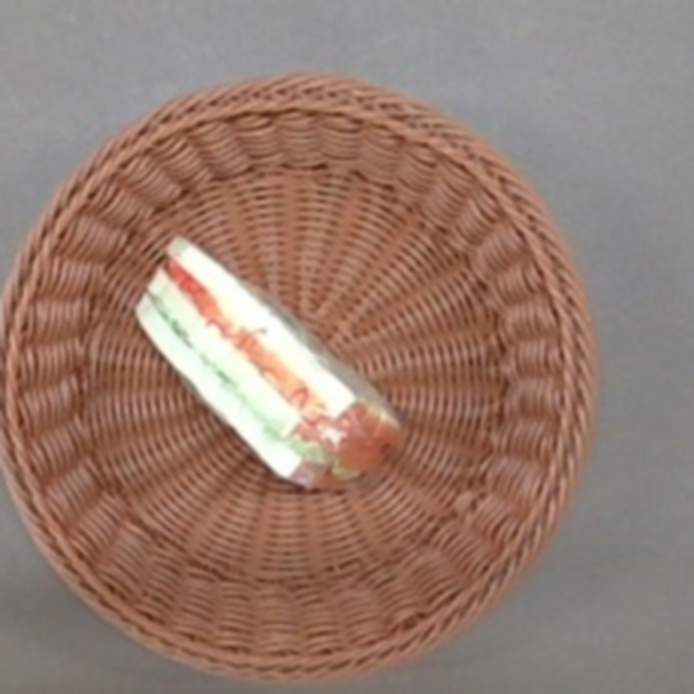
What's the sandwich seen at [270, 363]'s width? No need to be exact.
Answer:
5 centimeters.
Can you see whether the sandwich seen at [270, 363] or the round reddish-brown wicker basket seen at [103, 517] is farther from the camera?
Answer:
The round reddish-brown wicker basket.
